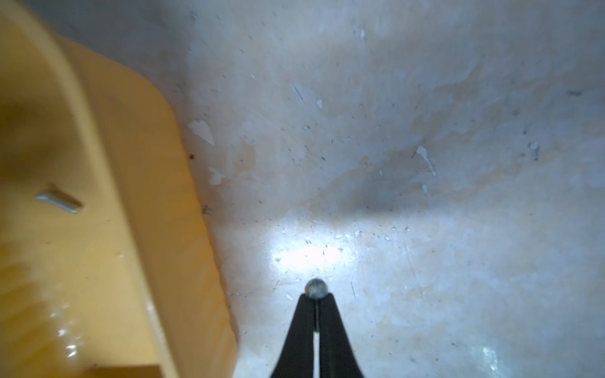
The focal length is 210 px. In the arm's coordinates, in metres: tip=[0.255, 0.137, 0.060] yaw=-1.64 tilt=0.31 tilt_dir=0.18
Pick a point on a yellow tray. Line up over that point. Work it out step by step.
Yellow tray: pixel (112, 295)
Where the gripper would land: (312, 250)
Offset right in the picture ≈ -0.155 m
Offset up in the picture ≈ -0.040 m
Picture right, in the arm's axes = (cos(yaw), sin(yaw)) = (cos(-1.64), sin(-1.64)) = (-0.069, -0.998)
Picture up, in the arm's axes = (-sin(yaw), cos(yaw)) = (0.998, -0.069)
Move = offset right · picture right + offset up · picture up = -0.155 · (-0.069, -0.998) + (-0.040) · (0.998, -0.069) = (-0.029, 0.157) m
New position = tip + move = (0.255, 0.137) + (-0.029, 0.157) = (0.226, 0.294) m
Distance to move = √((-0.029)² + 0.157²) = 0.160 m
Lined up before moving (within 0.02 m)? 0.160 ≥ 0.02, so no
